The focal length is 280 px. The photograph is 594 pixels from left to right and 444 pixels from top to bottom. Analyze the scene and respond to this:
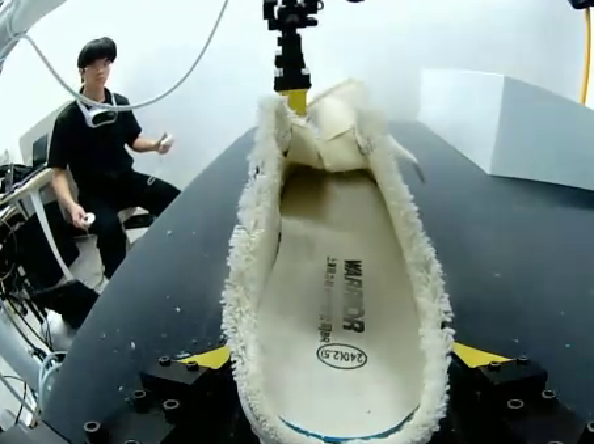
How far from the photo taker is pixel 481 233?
19.0 centimetres

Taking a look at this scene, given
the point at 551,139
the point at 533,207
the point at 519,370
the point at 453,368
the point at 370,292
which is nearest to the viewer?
the point at 519,370

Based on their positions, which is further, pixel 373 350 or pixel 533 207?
pixel 533 207

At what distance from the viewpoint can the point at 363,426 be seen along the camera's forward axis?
0.063 meters

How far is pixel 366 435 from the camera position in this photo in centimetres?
6.0

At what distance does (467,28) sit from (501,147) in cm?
136.4

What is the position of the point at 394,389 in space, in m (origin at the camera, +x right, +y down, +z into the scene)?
(0.030, 0.055, 0.074)

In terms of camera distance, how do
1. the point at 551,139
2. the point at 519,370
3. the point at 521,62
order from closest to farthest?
the point at 519,370, the point at 551,139, the point at 521,62

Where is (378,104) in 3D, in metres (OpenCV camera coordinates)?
(0.415, -0.652, 1.363)

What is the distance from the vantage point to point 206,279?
0.174 metres

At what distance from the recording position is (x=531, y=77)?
1.046 meters

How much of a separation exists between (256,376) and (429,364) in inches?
2.13

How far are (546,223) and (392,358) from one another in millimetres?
245

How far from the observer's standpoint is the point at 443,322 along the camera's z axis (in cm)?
7.7

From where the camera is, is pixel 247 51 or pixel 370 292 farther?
pixel 247 51

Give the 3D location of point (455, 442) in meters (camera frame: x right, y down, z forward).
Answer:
(0.057, 0.084, 0.067)

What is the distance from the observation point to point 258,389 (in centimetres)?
7.0

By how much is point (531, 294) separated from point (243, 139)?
52.2cm

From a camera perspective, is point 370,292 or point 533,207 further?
point 533,207

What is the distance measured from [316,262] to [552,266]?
185 mm

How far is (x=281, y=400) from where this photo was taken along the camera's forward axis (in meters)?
0.074

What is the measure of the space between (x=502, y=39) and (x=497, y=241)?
1656 mm

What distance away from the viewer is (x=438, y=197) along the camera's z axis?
25.0 centimetres
